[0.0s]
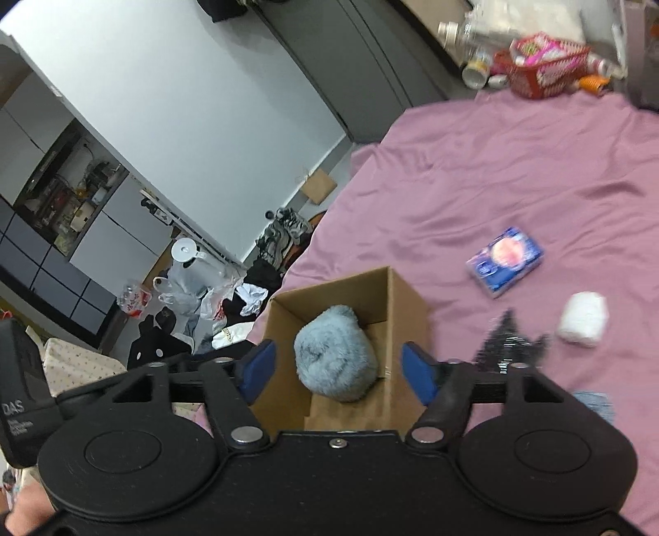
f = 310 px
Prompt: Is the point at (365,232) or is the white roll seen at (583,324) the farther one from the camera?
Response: the point at (365,232)

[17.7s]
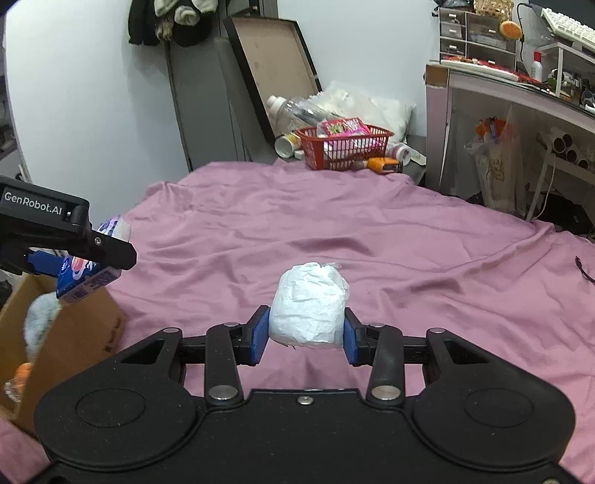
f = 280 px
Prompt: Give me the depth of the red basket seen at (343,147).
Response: around 55.4 centimeters

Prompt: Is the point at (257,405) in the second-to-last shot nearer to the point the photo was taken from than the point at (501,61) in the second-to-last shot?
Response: yes

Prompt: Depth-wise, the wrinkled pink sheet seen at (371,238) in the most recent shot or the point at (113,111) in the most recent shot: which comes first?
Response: the wrinkled pink sheet seen at (371,238) in the most recent shot

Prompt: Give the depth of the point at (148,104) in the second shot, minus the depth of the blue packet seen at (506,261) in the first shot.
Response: 89.2 centimeters

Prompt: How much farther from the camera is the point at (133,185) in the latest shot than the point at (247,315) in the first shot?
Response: 30.2 centimeters

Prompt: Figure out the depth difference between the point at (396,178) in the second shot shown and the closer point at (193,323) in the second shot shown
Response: around 24.6 centimeters

